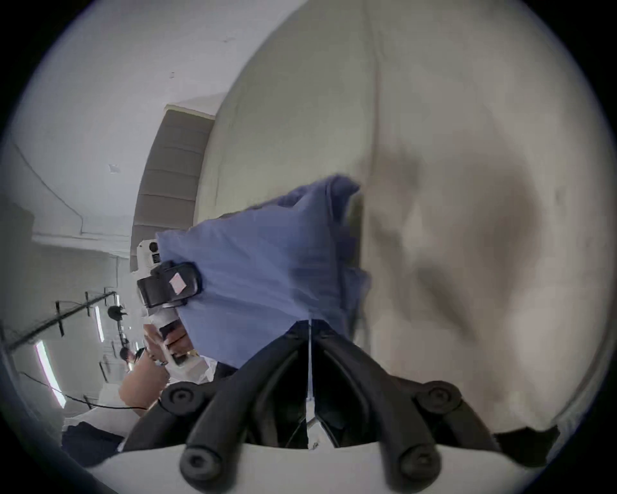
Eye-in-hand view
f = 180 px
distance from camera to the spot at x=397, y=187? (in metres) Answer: ~0.109 metres
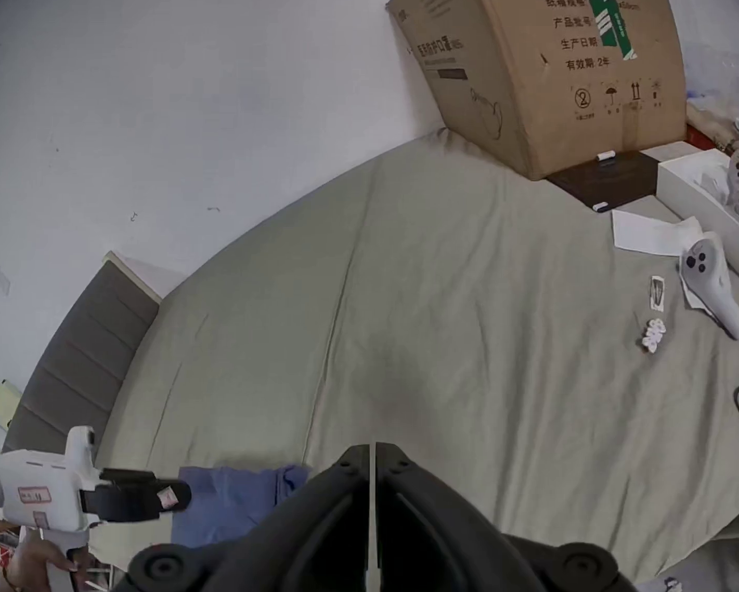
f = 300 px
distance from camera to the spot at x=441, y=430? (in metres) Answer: ~0.274 metres
